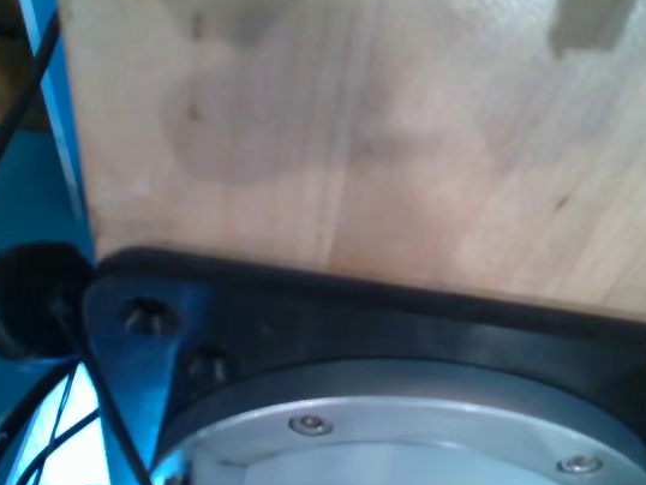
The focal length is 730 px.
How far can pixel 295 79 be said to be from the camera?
0.349 ft

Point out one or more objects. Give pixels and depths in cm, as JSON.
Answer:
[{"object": "wooden board", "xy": [350, 108], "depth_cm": 10.9}, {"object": "black base plate", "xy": [408, 324], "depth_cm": 13.6}]

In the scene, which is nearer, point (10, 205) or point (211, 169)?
point (211, 169)

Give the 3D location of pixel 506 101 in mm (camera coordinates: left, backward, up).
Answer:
(-26, -107, 20)

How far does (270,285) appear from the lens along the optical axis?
134 mm

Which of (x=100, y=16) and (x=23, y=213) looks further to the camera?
(x=23, y=213)

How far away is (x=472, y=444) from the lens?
5.62 inches

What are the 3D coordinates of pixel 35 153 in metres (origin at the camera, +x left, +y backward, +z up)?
(0.446, -1.134, 0.139)

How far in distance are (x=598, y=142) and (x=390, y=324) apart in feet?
0.160

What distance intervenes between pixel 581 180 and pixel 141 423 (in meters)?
0.109

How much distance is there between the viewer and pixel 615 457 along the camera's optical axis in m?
0.143

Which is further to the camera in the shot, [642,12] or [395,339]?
[395,339]

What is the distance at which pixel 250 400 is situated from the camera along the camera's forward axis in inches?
5.49

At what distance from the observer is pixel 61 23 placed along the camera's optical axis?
0.103 metres

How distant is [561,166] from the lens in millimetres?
114

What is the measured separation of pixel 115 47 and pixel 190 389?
2.96 inches

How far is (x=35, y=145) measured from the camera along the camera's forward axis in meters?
1.143

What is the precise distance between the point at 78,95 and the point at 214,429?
70 millimetres
